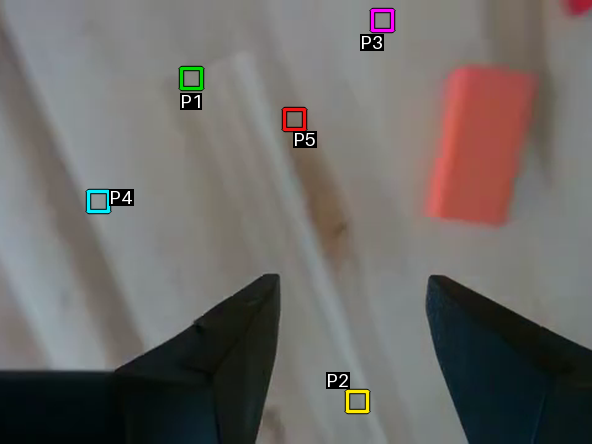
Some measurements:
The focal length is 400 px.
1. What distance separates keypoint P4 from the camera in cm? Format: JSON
{"answer_cm": 17.5}
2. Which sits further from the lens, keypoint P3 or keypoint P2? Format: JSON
{"answer": "keypoint P2"}
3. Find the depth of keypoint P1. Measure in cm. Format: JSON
{"answer_cm": 16.7}
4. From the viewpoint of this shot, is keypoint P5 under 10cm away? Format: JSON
{"answer": false}
